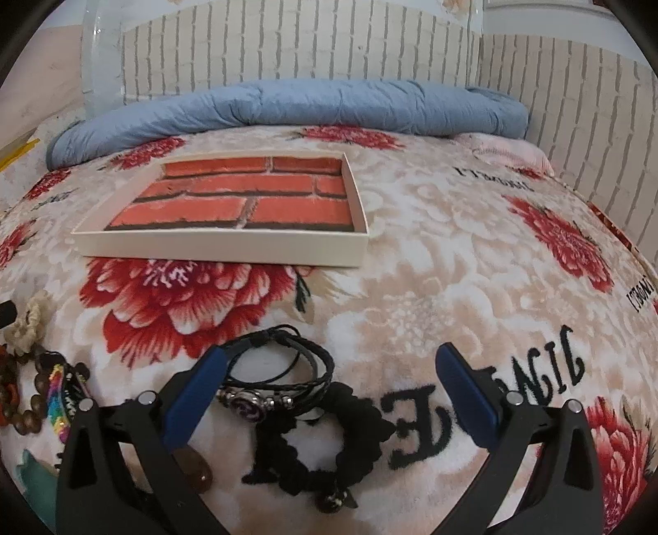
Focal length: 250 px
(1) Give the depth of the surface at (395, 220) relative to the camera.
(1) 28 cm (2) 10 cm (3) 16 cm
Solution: (1) 28 cm
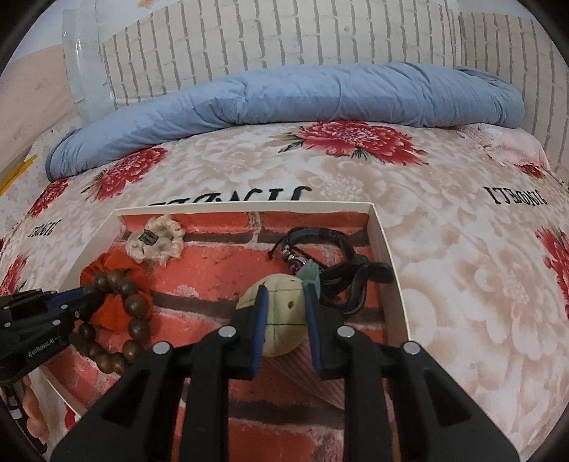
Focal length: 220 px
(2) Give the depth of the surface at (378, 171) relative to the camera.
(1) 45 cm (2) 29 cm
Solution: (2) 29 cm
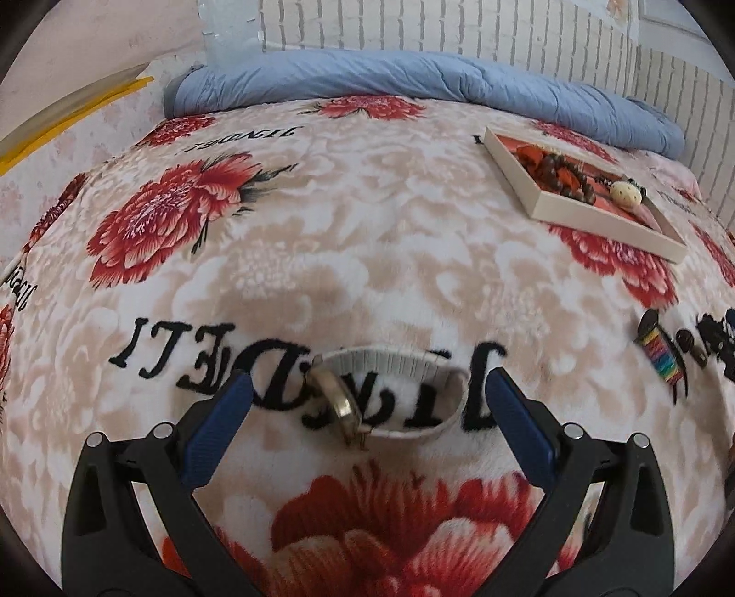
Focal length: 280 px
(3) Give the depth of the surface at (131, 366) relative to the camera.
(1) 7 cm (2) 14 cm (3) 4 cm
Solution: (2) 14 cm
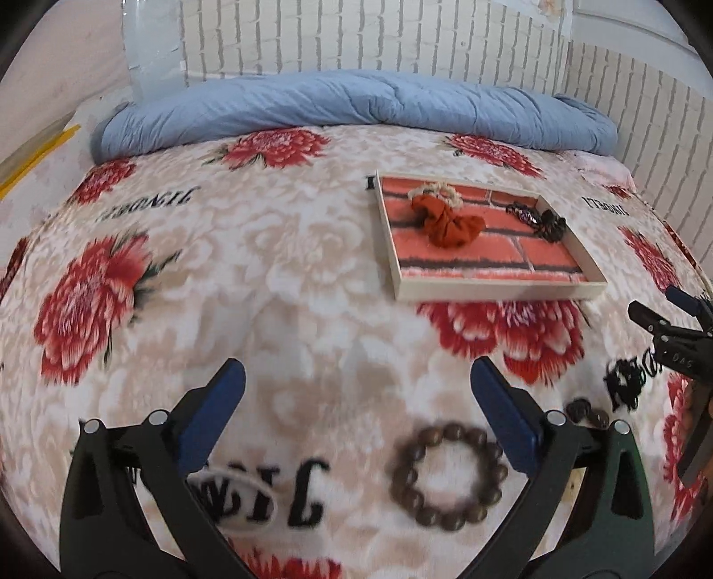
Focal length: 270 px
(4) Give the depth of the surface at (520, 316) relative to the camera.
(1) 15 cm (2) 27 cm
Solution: (2) 27 cm
